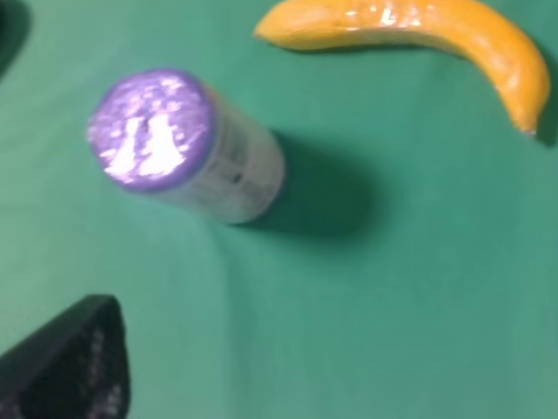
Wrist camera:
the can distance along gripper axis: 8 in
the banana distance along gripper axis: 12 in
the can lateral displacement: Left: 4 in
